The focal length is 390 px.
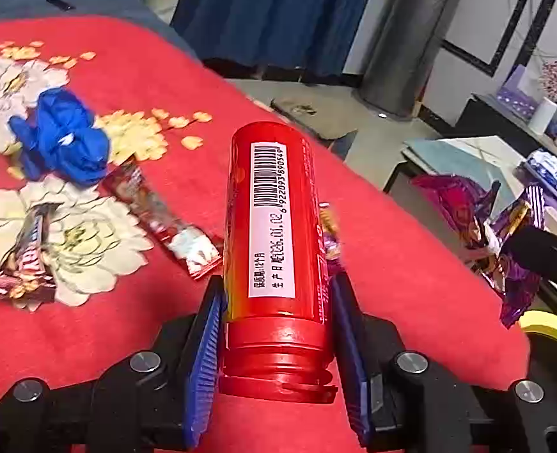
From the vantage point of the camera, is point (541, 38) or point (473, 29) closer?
point (541, 38)

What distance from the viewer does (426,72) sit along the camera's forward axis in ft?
7.340

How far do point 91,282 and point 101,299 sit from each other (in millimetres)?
13

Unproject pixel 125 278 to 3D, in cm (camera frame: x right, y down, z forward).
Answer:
(-8.7, 3.0, 21.0)

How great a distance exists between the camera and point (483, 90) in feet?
7.041

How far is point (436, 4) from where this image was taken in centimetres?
191.4

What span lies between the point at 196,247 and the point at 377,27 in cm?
253.5

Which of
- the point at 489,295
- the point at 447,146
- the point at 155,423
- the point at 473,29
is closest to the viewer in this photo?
the point at 155,423

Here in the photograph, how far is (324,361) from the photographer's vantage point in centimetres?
10.1

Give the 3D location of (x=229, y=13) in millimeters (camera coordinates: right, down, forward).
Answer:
(-237, -1033, 1716)

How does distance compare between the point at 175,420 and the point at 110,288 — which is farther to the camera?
the point at 110,288

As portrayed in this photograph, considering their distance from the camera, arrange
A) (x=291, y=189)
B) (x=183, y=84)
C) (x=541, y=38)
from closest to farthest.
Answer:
(x=291, y=189) < (x=183, y=84) < (x=541, y=38)

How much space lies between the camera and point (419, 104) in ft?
8.310

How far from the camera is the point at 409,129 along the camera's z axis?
2333mm

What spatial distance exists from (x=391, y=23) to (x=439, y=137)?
2.660ft

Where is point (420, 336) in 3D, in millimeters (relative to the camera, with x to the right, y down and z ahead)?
(94, 74, 243)

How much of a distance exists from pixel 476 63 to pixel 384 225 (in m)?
2.375

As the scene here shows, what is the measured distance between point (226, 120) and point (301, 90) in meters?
1.993

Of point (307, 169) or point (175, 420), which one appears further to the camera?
point (307, 169)

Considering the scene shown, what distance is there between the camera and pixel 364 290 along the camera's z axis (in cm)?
26.4

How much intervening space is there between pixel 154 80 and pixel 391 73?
2165 mm

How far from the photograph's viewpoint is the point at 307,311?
103 mm

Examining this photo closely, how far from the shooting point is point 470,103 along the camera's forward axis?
1.848 m
